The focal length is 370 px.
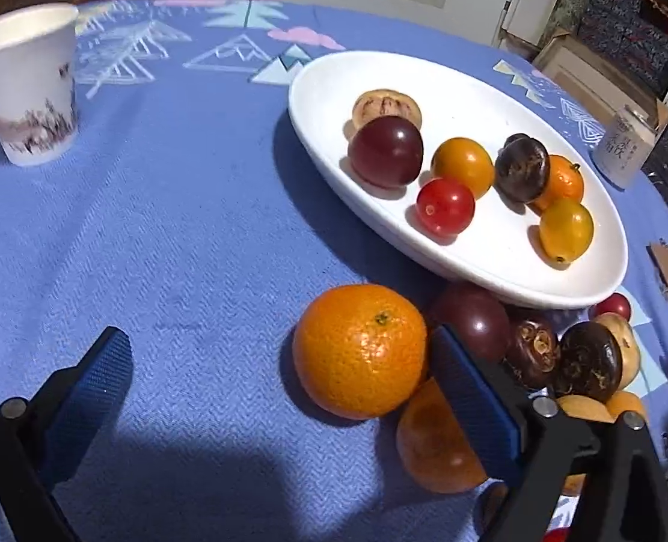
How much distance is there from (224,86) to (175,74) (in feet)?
0.157

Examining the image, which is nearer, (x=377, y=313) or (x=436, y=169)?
(x=377, y=313)

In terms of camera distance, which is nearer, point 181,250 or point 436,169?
point 181,250

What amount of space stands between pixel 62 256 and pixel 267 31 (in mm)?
337

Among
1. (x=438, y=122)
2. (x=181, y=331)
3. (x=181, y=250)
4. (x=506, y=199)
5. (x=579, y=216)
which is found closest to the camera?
(x=181, y=331)

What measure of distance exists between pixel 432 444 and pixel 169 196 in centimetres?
16.0

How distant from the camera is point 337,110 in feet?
0.772

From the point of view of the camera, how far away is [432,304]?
5.56 inches

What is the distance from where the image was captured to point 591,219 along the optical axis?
7.31 inches

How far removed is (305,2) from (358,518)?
1.400m

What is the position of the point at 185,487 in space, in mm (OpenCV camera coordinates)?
(-45, 73, 99)

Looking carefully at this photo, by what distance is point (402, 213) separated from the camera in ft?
0.630

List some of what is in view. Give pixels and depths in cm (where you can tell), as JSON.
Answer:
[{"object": "red cherry tomato", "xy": [445, 206], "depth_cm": 16.9}, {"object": "white paper cup", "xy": [23, 82], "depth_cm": 11.6}, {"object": "large orange tangerine", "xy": [358, 349], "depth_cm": 11.0}, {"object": "round table", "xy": [176, 217], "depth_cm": 16.3}, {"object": "white oval ceramic plate", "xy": [404, 86]}, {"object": "dark purple plum", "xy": [384, 151], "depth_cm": 17.4}]

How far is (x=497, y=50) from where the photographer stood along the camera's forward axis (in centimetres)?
54.8

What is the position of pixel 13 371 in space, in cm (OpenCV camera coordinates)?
(-11.7, 4.3, 9.6)

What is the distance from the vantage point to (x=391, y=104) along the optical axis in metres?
0.198

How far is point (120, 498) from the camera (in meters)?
0.089

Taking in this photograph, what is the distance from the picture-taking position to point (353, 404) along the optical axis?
112mm
